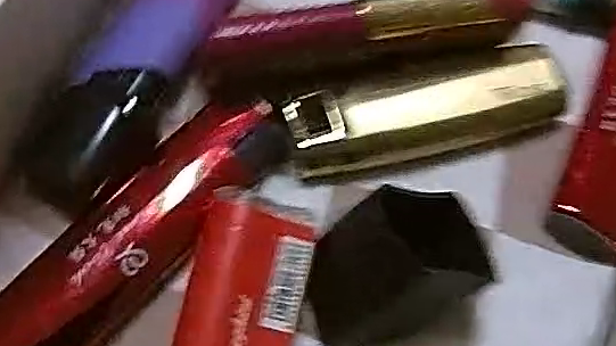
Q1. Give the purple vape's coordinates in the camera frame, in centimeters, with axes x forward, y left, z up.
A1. (15.6, 3.3, 4.1)

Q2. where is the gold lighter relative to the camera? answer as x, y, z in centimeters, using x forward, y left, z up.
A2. (16.1, -3.1, 2.2)

